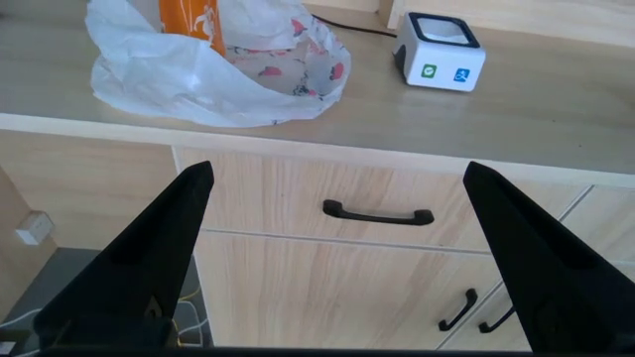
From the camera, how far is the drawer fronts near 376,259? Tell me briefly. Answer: Somewhere near 437 mm.
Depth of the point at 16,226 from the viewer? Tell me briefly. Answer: 1013 mm or so.
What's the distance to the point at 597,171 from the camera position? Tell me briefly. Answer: 339 mm or so.
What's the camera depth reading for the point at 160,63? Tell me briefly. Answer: Estimated at 241 mm.
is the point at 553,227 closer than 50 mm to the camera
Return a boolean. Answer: false
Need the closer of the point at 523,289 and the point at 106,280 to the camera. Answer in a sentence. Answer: The point at 106,280 is the nearer one.
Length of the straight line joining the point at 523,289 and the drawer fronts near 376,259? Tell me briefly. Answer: Close to 348 mm.
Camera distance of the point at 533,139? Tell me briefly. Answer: 375 mm from the camera.
